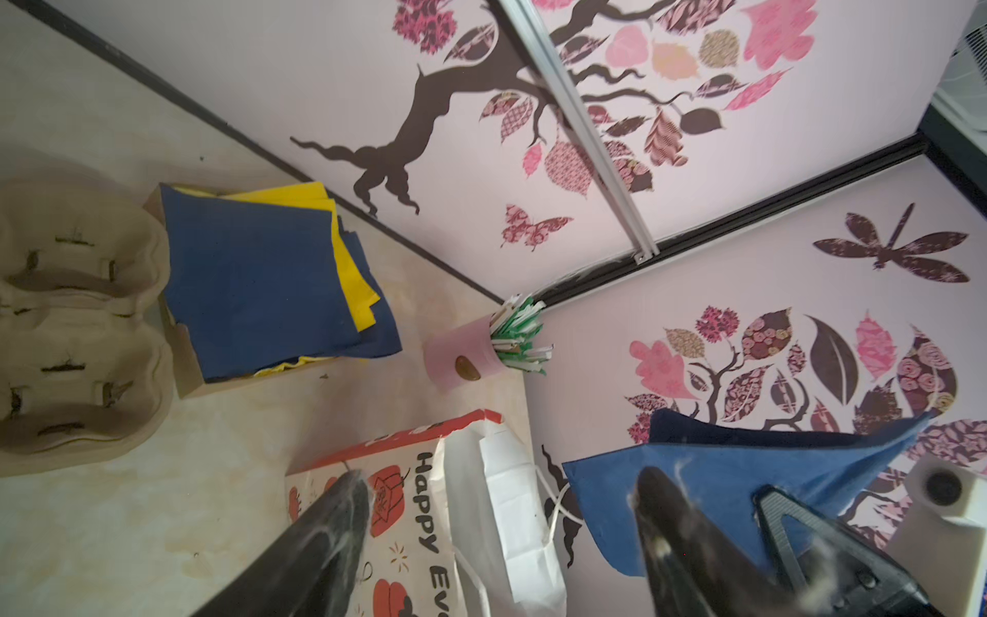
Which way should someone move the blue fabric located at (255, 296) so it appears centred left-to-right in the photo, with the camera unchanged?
Right
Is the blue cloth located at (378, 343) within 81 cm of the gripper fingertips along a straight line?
Yes
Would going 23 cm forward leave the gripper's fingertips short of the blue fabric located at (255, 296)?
Yes
